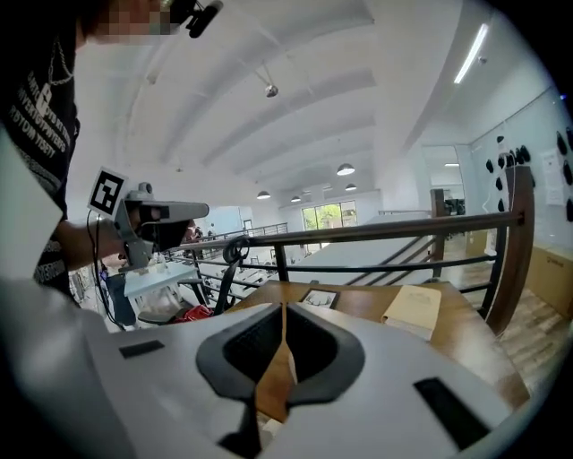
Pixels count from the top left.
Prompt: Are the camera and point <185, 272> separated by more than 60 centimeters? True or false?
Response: true

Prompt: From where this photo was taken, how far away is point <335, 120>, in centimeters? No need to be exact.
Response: The camera is separated from point <335, 120> by 282 centimeters.

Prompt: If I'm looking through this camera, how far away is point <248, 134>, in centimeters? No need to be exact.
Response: The distance between the lens and point <248, 134> is 310 centimeters.

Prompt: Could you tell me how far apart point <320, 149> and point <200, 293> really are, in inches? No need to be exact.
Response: The vector from point <320, 149> to point <200, 293> has a length of 195 inches.

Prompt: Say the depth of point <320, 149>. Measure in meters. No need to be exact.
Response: From the lens, point <320, 149> is about 4.07 meters away.

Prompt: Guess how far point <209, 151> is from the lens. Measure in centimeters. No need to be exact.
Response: The z-distance from the camera to point <209, 151> is 346 centimeters.

